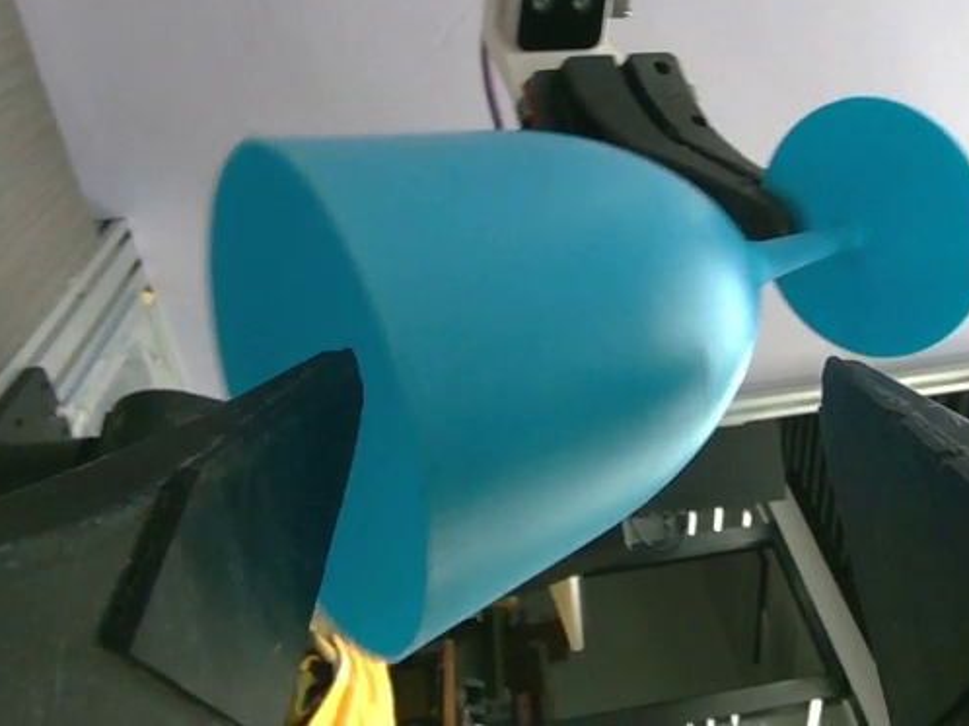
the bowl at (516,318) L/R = left
